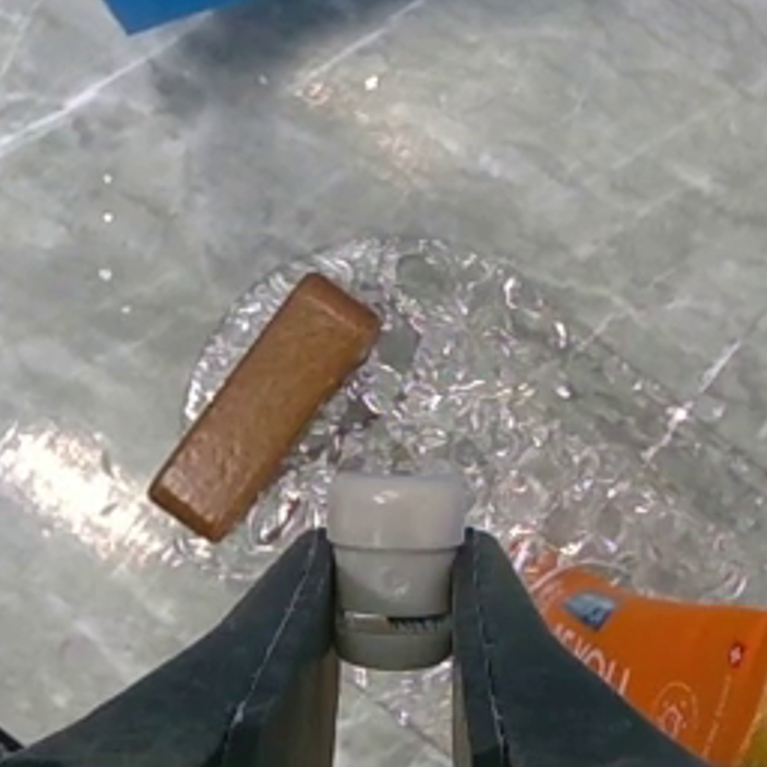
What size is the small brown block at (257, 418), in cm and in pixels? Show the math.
True size ≈ 5.8 cm
Edges: (183, 519), (349, 296)
Size in the image = √((349 - 183)² + (519 - 296)²) = 278 px
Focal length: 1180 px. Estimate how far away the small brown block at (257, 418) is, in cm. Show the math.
Distance = focal length · true size / size in the image = 1180 · 5.8 / 278 = 24.6 cm
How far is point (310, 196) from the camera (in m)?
0.33
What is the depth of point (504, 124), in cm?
32.7
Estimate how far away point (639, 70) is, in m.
0.33
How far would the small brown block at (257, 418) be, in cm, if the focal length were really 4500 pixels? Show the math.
Distance = focal length · true size / size in the image = 4500 · 5.8 / 278 = 93.9 cm
